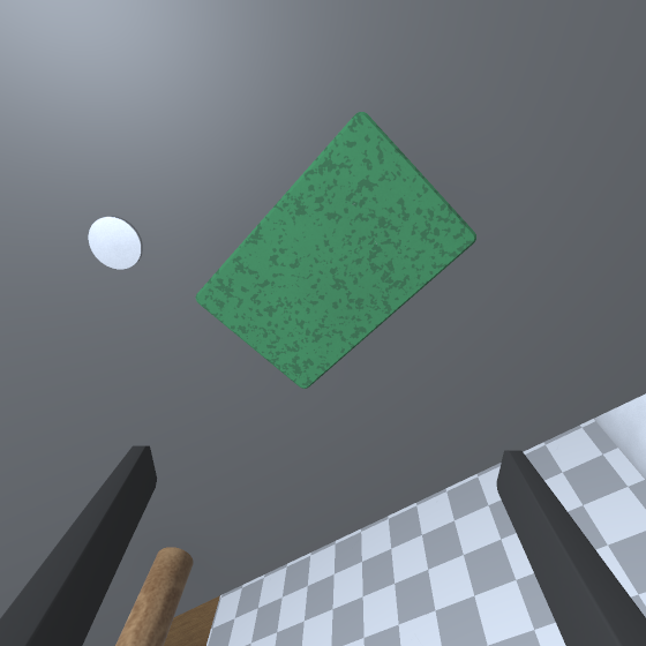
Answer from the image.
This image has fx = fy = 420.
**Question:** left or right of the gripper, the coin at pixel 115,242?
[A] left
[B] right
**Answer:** [A] left

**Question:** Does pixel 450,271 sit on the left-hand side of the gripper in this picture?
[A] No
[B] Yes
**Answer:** [A] No

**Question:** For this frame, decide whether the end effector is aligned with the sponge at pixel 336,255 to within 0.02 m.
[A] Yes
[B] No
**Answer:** [B] No

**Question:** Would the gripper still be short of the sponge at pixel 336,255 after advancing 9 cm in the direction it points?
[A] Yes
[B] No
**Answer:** [B] No

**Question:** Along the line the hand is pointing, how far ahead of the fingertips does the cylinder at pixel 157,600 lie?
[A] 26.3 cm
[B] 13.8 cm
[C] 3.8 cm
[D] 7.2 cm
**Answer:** [D] 7.2 cm

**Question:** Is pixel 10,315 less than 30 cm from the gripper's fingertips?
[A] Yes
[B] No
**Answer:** [A] Yes

